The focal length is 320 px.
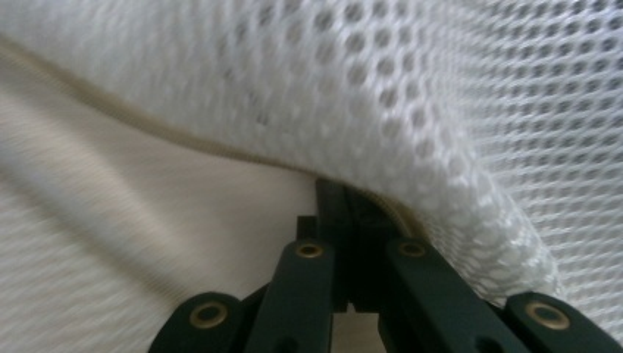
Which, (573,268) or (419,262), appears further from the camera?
(573,268)

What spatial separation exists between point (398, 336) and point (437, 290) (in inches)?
0.63

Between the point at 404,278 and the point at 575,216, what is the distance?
0.102m

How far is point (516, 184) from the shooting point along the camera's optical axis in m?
0.116

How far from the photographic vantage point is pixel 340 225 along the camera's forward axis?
8.0cm

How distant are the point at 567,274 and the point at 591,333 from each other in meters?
0.088

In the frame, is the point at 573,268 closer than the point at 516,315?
No

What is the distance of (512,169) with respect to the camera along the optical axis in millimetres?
114

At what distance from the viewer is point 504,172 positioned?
0.373 ft

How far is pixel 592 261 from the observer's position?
122mm

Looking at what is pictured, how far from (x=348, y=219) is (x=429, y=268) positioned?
2.3 centimetres

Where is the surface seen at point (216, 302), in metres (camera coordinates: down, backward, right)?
(0.023, -0.059, -0.017)

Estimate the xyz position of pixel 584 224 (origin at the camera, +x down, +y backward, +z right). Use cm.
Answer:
(1.9, -12.3, 10.6)

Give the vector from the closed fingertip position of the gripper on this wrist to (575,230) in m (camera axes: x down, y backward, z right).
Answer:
(0.014, -0.011, 0.094)

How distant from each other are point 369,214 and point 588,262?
0.102 metres

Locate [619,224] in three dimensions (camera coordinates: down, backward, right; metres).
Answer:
(0.018, -0.117, 0.113)

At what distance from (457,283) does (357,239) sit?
0.083 feet

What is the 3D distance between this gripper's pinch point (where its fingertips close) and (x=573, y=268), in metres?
0.097

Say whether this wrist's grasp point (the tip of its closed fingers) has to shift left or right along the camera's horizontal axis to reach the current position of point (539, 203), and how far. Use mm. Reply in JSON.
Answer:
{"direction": "right", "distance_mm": 77}

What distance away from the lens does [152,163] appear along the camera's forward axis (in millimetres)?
110

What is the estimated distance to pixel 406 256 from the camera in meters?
0.069

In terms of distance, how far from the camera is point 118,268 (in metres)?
0.104

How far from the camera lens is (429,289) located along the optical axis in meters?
0.062

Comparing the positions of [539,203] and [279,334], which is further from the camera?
[539,203]
